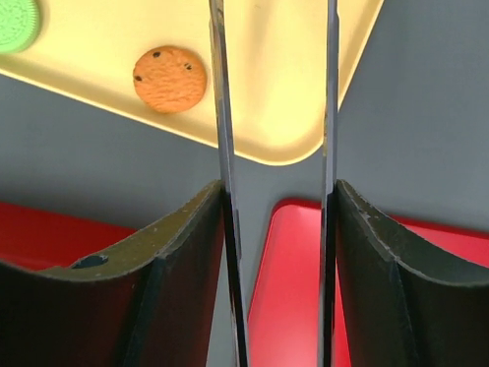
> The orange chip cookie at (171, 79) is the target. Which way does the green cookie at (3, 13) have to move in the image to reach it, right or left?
right
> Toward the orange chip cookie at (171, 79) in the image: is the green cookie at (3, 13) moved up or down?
down
